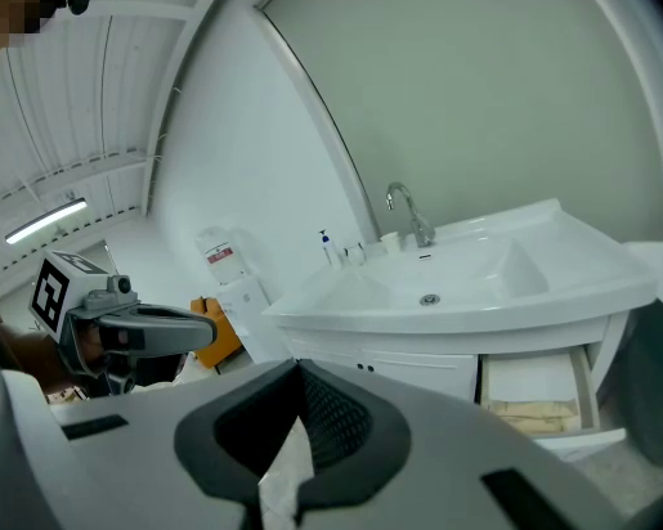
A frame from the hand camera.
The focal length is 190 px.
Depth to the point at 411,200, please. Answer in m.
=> 0.675 m
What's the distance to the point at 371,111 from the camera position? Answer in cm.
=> 78.7 cm
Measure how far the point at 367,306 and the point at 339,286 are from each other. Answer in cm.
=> 13.5 cm
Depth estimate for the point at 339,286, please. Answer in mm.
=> 744 mm
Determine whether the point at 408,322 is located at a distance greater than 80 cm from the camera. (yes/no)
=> No
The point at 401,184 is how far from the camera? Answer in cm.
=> 64.1 cm
